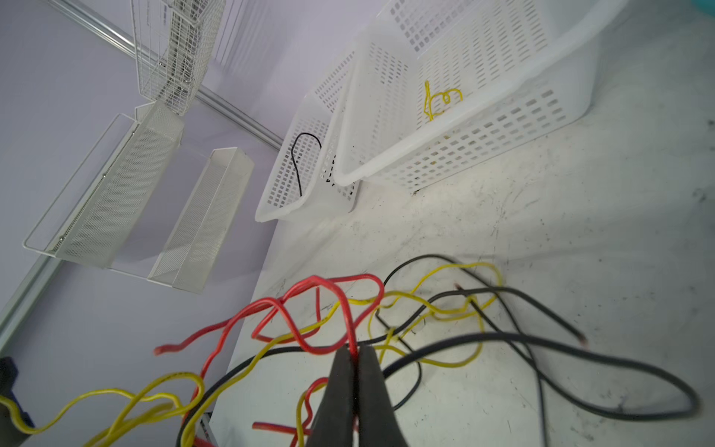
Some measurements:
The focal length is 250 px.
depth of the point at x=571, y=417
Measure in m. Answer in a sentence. It's 0.154 m away.
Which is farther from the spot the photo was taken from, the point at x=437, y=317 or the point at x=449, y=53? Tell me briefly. The point at x=449, y=53.
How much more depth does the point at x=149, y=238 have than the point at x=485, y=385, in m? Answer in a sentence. The gap is 0.397 m.
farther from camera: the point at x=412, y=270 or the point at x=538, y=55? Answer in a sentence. My answer is the point at x=412, y=270.
